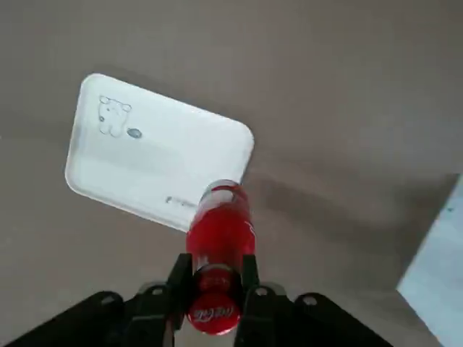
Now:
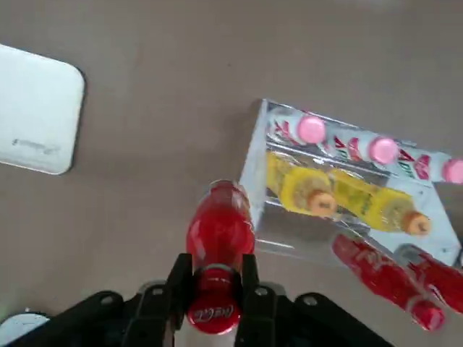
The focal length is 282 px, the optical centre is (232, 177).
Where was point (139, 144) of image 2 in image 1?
[301, 213]
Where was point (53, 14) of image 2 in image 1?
[231, 67]
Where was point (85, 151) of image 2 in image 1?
hidden
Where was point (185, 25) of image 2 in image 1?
[381, 82]
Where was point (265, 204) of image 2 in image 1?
out of view
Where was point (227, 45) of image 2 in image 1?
[430, 108]
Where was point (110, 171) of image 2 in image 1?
[263, 239]
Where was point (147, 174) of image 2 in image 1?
[303, 246]
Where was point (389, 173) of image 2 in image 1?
out of view
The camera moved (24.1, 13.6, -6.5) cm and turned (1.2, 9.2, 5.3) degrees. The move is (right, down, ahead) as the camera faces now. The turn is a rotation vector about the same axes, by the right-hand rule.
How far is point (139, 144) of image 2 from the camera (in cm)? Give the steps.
In image 1: (301, 213)
Lens distortion: small
Without the rotation = (301, 213) rotated by (-1.2, -9.2, -5.3) degrees = (258, 214)
Disparity in x = 258 - 139 = 119 px
Pixels from centre = 258 - 232 = 26 px
Depth = (focal length * move right - pixels from centre * move ahead) / disparity = (282 * 24.1 - 26 * (-6.5)) / 119 = (6796.2 - (-169)) / 119 = 6965.2 / 119 = 58.5 cm
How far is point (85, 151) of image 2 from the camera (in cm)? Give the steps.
In image 1: hidden, so can't triangulate
Depth ~ 57.2 cm
